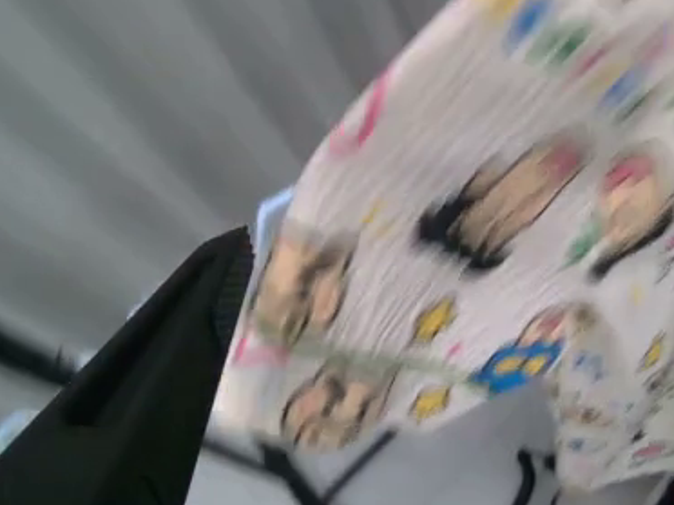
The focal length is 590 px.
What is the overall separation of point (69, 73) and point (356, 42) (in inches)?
23.90

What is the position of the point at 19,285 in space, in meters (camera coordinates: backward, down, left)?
(-1.263, 0.066, 0.618)

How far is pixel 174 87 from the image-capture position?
4.039 ft

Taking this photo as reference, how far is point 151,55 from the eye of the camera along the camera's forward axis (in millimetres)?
1168

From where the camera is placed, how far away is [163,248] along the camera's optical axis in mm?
1439

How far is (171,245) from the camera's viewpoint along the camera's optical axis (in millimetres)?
1445

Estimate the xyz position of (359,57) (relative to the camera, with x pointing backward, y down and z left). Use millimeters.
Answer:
(-1421, -466, -60)

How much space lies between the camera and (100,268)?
1.377 m

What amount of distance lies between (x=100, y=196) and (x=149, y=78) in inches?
10.38

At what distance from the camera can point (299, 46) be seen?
51.96 inches

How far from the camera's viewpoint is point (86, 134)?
1.191 metres

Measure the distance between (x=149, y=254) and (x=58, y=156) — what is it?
1.037ft

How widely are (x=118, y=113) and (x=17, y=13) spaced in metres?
0.232

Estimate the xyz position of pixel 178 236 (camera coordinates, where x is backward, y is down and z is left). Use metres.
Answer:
(-1.443, -0.036, 0.360)

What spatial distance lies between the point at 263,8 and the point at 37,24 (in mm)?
407

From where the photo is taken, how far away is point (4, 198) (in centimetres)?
117.2

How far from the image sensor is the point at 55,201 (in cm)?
123.0

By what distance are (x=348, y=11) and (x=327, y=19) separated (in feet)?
0.190
